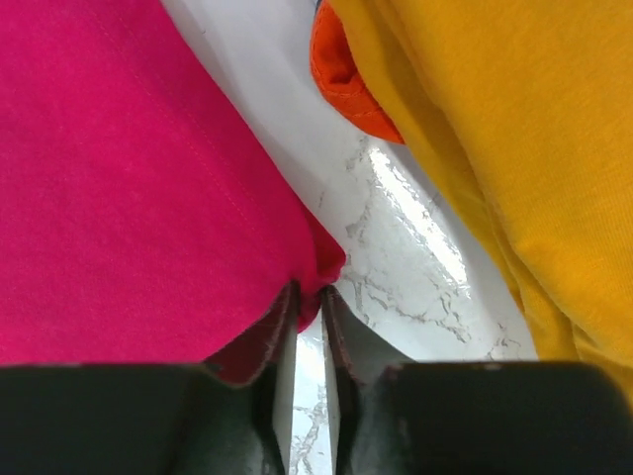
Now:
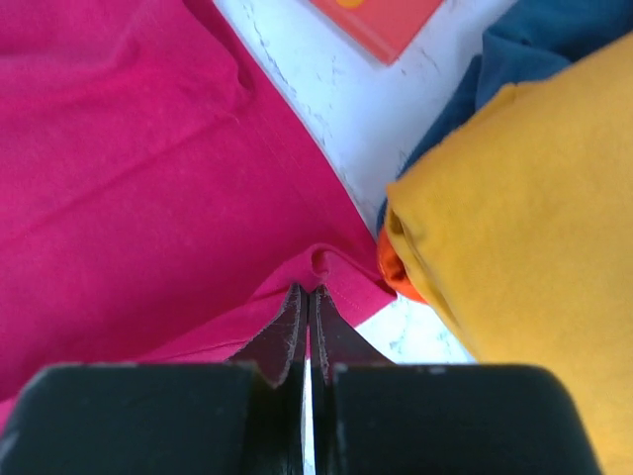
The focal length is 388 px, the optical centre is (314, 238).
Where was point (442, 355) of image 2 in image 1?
[425, 244]
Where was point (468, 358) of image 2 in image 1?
[463, 248]
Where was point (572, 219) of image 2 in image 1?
out of view
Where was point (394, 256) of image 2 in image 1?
[335, 43]
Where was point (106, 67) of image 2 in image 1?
out of view
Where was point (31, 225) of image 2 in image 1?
out of view
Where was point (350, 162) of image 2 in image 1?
out of view
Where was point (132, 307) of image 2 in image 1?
out of view
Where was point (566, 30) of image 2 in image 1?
out of view
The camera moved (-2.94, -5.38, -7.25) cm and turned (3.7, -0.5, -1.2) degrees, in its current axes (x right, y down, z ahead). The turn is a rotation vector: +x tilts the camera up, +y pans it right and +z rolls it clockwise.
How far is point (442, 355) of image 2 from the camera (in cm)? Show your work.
Match in image 1: (425, 244)
Lens distortion: small
With the camera's turn undone = (425, 244) rotated by (-3.7, 0.5, 1.2) degrees = (429, 272)
Disparity in y = 272 - 355 = -83 px
Pixels from centre = 272 - 238 = 34 px
Depth = (focal length × move down - pixels from centre × move ahead) / disparity = (388 × (-5.38) - 34 × (-7.25)) / (-83) = (-2087.44 - (-246.5)) / (-83) = -1840.94 / (-83) = 22.2 cm
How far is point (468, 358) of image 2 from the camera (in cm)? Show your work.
Match in image 1: (463, 248)
Lens distortion: small
With the camera's turn undone = (463, 248) rotated by (-3.7, 0.5, 1.2) degrees = (467, 276)
Disparity in y = 276 - 358 = -82 px
Pixels from centre = 276 - 238 = 38 px
Depth = (focal length × move down - pixels from centre × move ahead) / disparity = (388 × (-5.38) - 38 × (-7.25)) / (-82) = (-2087.44 - (-275.5)) / (-82) = -1811.94 / (-82) = 22.1 cm
